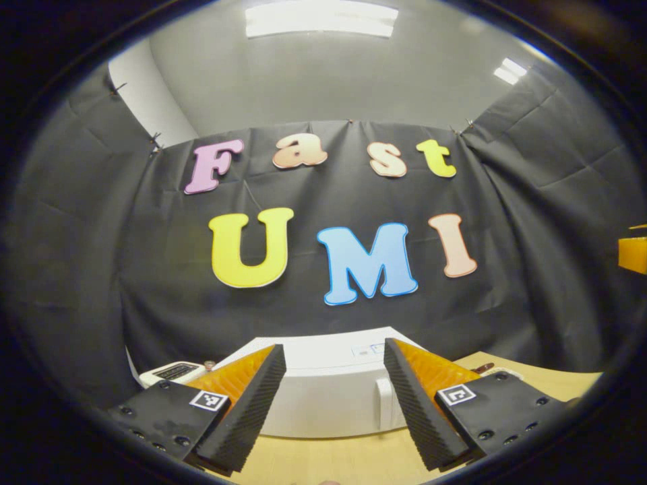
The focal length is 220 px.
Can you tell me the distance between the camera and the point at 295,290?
2.384 ft

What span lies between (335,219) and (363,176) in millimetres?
291

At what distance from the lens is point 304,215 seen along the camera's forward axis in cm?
83.4

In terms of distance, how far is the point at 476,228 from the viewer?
32.94 inches

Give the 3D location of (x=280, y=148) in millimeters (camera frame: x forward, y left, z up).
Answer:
(995, 222, 547)

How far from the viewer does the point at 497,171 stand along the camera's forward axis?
2.898 feet

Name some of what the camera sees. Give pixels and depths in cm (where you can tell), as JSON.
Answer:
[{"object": "white toaster", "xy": [170, 372]}, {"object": "white microwave", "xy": [329, 397], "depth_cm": 28.3}]

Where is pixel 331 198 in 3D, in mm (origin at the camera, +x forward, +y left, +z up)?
(870, -34, 207)

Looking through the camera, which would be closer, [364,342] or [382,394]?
[382,394]

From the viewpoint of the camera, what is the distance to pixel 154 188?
845 mm

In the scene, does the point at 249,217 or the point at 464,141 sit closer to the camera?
the point at 249,217

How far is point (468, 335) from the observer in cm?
63.6

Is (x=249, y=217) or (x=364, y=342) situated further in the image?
(x=249, y=217)

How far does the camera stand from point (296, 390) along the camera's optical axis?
288 millimetres

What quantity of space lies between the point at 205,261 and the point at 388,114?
260.5 centimetres

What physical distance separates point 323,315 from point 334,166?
28.89 inches

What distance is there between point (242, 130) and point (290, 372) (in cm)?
136.7

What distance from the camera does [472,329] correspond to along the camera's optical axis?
64.5 cm
